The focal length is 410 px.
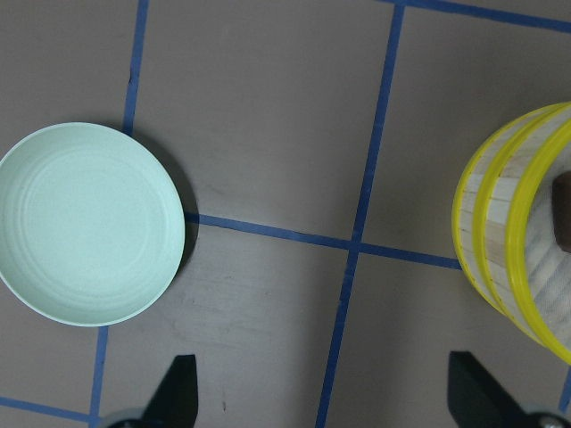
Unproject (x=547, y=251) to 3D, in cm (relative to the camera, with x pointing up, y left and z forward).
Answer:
(-3.0, -20.2, 32.3)

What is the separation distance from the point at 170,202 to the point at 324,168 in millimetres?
155

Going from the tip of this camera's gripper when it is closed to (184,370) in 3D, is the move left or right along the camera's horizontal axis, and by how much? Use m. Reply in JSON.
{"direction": "left", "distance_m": 0.046}

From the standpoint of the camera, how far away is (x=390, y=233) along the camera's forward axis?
41.2 centimetres

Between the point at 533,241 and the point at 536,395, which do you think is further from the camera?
the point at 536,395

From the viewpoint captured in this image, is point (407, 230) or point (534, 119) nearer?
point (534, 119)

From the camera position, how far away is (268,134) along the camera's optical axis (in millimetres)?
407

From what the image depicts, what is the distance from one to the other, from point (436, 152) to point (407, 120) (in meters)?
0.042

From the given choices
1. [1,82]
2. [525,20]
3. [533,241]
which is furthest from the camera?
[1,82]

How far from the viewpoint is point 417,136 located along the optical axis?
0.401 meters

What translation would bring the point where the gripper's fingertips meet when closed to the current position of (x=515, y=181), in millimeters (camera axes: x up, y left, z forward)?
(82, -153, 140)

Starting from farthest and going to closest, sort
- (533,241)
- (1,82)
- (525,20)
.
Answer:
1. (1,82)
2. (525,20)
3. (533,241)

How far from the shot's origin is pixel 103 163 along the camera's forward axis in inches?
16.30

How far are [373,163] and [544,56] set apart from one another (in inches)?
7.38

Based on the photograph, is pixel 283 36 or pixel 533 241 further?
pixel 283 36

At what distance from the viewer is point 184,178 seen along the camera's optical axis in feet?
1.364

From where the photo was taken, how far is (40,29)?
1.335ft

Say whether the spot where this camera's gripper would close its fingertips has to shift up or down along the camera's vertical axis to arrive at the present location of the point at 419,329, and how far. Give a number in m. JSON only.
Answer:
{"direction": "down", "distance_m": 0.060}

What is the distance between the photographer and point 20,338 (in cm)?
44.2

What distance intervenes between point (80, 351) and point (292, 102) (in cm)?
34.4

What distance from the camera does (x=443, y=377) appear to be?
1.395 feet

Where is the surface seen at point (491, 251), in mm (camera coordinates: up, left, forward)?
(-30, -158, 323)

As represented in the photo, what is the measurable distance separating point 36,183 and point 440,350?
44.5cm

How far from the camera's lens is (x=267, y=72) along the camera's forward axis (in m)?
0.401

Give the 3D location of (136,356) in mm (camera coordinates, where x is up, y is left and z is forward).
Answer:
(-152, 162, 438)

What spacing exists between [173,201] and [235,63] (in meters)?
0.147

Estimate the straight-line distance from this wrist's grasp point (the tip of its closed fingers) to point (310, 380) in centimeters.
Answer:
29.5
